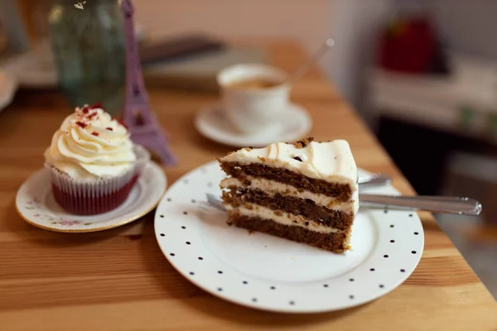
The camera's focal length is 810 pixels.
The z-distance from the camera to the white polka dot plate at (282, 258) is 62.6cm.
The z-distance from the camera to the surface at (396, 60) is 120.2cm.
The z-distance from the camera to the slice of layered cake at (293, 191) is 65.3cm.
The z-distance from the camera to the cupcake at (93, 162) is 64.9cm.
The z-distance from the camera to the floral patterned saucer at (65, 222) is 64.7cm.
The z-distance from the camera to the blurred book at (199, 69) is 92.1cm.
